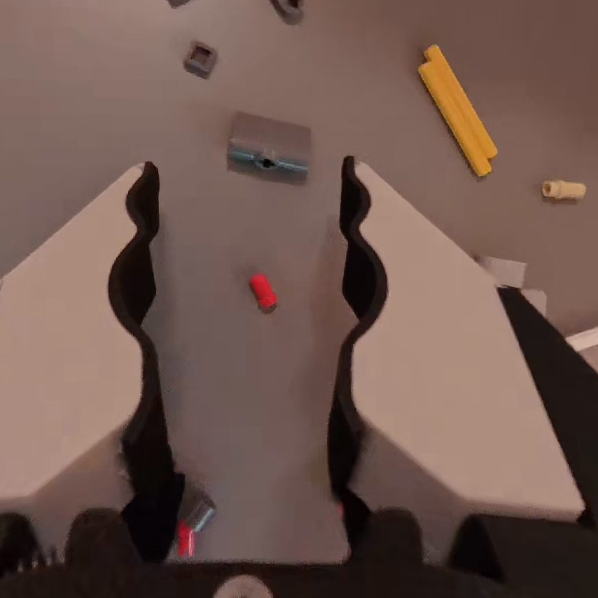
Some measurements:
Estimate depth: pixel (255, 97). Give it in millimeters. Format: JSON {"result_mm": 166}
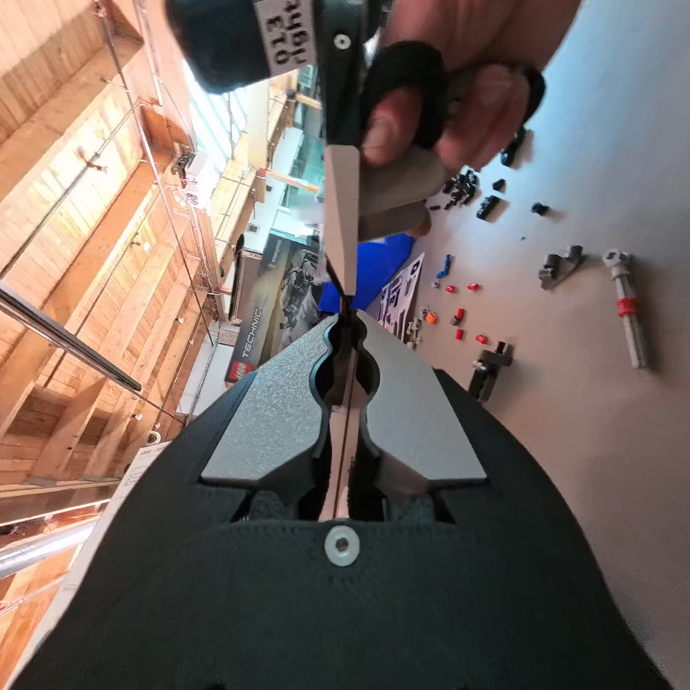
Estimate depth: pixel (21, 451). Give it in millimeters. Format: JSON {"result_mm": 3276}
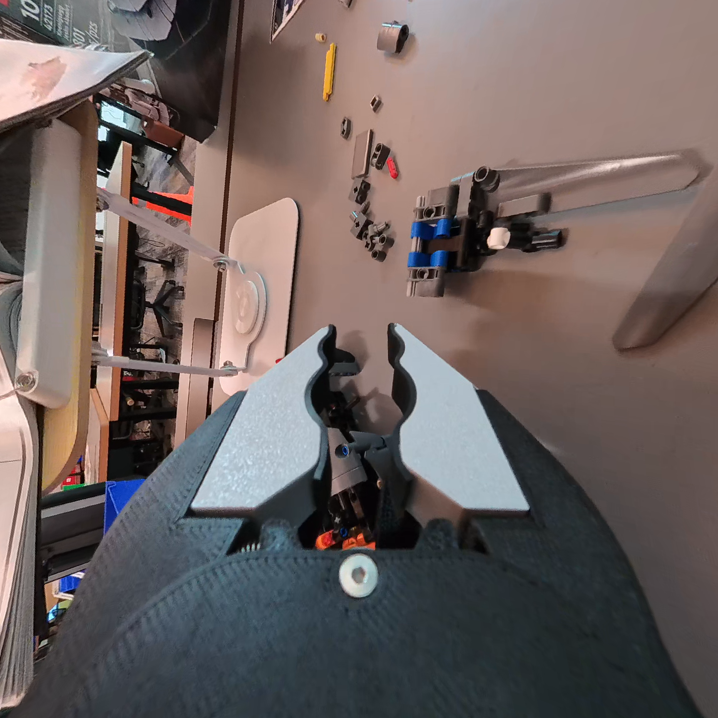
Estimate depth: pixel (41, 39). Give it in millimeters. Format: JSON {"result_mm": 355}
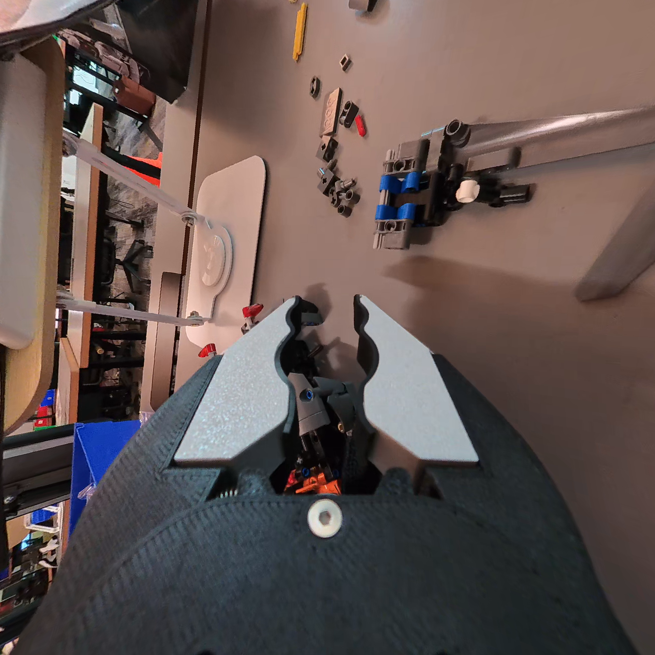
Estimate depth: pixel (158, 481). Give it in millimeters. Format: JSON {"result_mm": 58}
